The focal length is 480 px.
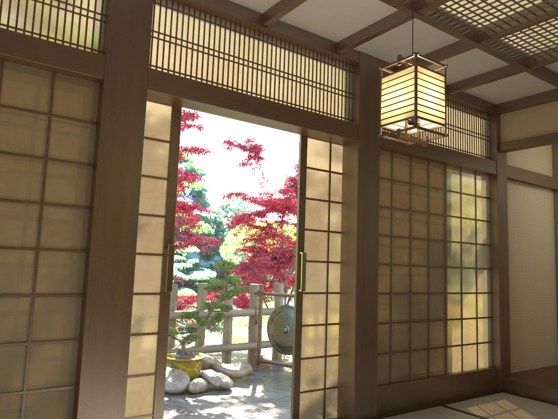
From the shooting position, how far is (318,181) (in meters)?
3.96

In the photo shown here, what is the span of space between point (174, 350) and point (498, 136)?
4386mm

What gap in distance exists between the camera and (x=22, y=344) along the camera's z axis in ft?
8.35

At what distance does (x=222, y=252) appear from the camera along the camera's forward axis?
33.2 ft

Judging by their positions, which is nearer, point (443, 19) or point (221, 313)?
point (443, 19)

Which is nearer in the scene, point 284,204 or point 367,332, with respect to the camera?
point 367,332

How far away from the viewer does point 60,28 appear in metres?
2.78

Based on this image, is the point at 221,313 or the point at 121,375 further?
the point at 221,313

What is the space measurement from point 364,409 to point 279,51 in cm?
286

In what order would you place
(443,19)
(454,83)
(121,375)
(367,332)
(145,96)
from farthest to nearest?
(454,83) > (367,332) > (443,19) > (145,96) > (121,375)

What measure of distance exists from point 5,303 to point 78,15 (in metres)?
1.68

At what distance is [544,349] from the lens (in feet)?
18.3

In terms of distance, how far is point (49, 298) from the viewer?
104 inches

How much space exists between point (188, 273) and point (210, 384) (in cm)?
478

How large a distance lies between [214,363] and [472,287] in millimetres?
2880

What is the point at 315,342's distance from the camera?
382 centimetres

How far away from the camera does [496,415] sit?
404 cm

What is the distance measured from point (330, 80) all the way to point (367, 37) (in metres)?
0.48

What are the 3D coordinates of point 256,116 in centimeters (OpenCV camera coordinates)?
(-16, -66, 342)

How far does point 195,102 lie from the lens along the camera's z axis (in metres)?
3.18

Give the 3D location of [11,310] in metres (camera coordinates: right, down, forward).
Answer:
(-1.40, 0.53, 2.53)

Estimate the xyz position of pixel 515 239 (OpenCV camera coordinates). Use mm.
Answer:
(2643, 338, 5394)

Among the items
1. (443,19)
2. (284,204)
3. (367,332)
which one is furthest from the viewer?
(284,204)
